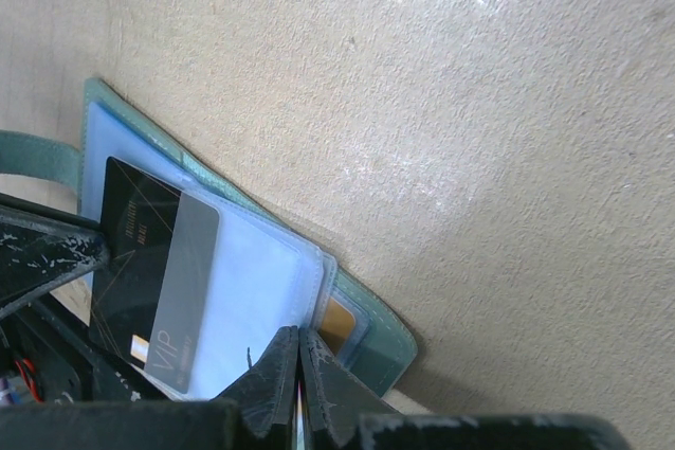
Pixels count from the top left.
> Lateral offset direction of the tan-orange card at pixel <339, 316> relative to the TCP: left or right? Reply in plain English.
For alignment with the tan-orange card at pixel <339, 316>, the direction of travel is right.
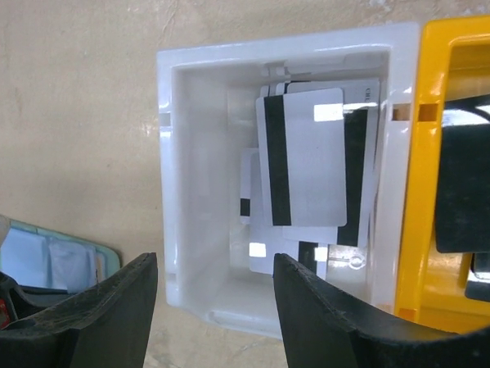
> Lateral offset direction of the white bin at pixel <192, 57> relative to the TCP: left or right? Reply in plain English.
For alignment with the white bin at pixel <192, 57>, the direction of travel is left.
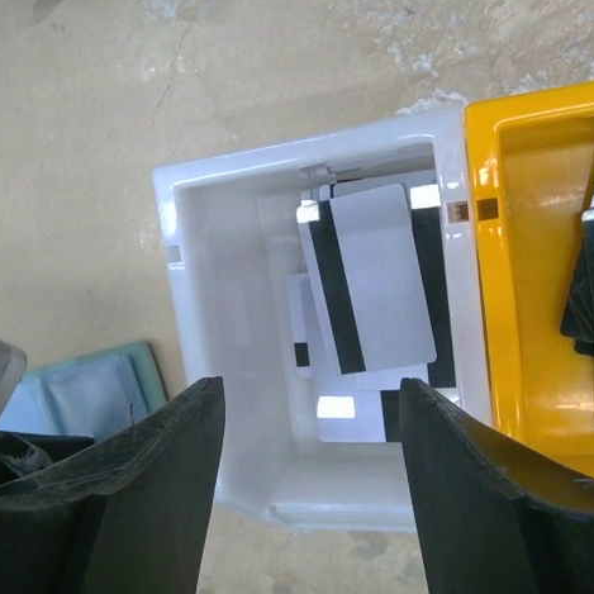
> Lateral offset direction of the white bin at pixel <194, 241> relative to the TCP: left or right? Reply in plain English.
For alignment with the white bin at pixel <194, 241>, the direction of travel is left.
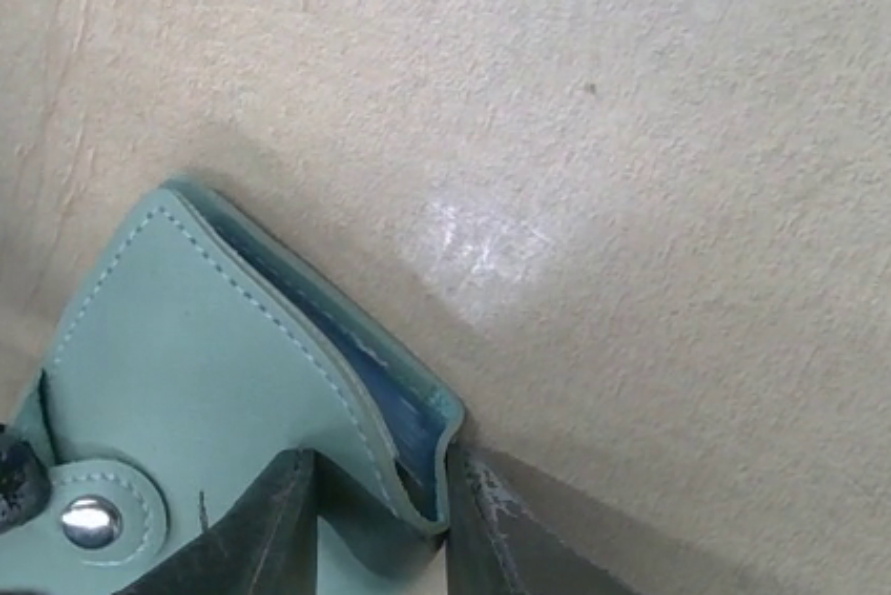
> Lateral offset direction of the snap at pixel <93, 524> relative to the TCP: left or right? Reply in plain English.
For alignment with the snap at pixel <93, 524>, the direction of travel is left.
